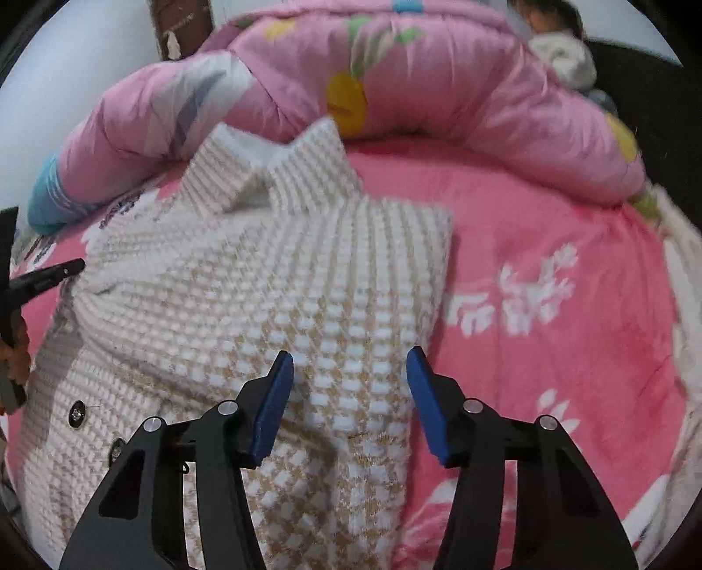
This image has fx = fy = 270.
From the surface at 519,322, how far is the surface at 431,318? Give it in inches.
Best guess: 3.0 inches.
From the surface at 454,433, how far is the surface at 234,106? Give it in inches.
Best guess: 17.4 inches.
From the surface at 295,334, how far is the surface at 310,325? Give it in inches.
Best guess: 0.4 inches.
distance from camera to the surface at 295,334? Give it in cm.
About 14.2 centimetres.
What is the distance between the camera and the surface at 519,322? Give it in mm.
About 170 millimetres.
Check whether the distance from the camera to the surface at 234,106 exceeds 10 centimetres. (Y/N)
Y
